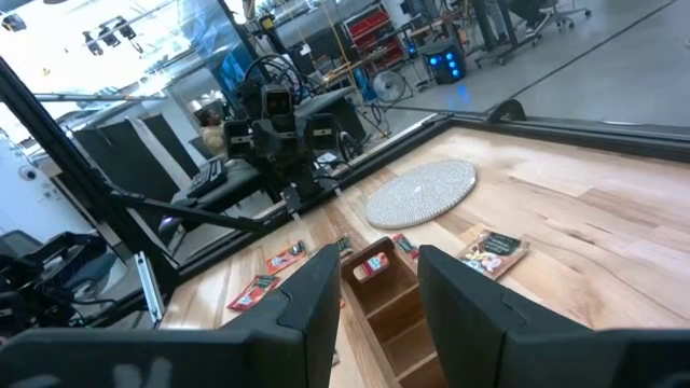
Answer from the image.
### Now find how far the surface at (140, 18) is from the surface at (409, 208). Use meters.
About 4.603 m.

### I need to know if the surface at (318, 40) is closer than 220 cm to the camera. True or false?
False

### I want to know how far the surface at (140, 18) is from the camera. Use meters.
Looks like 3.906 m.

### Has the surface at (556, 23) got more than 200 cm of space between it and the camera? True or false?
True

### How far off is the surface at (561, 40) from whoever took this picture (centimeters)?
The camera is 399.1 cm from the surface at (561, 40).

